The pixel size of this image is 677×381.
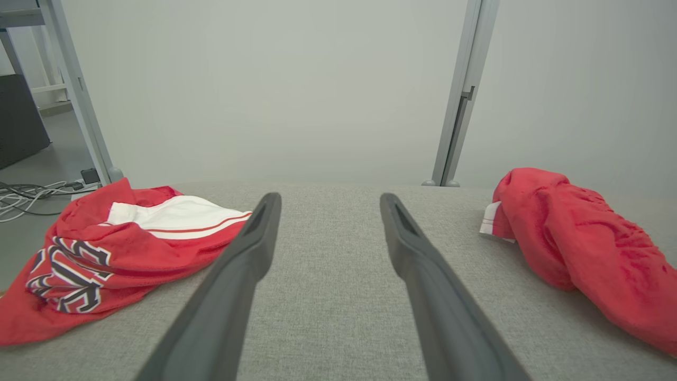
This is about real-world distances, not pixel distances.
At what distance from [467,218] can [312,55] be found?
506 mm

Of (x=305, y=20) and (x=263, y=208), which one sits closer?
(x=263, y=208)

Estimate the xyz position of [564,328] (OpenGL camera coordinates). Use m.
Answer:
(0.189, -0.120, -0.207)

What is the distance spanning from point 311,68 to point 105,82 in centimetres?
55.8

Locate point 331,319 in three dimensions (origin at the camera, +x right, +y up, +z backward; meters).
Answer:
(-0.005, -0.112, -0.215)

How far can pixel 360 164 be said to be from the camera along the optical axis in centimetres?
74.1

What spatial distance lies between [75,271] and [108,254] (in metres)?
0.026

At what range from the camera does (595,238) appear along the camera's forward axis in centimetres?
21.9

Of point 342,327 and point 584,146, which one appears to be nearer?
point 342,327

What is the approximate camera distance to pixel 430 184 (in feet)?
2.483

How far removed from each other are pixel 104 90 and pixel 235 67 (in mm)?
381

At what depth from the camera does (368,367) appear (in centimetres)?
18.4

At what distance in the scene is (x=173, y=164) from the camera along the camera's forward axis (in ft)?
2.518

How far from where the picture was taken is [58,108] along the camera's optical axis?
225.3 centimetres

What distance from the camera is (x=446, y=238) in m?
0.307

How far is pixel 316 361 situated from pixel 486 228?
0.234 metres

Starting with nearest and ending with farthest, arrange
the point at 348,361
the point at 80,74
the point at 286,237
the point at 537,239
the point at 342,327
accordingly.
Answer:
the point at 348,361 → the point at 342,327 → the point at 537,239 → the point at 286,237 → the point at 80,74

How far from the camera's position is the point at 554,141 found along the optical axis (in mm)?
681

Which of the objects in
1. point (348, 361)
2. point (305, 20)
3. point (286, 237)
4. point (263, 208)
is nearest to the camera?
point (263, 208)

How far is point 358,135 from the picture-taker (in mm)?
704

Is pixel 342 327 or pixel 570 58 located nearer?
pixel 342 327

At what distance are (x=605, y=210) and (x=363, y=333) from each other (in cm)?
26.6

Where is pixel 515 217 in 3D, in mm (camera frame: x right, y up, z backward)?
(177, -32, -255)
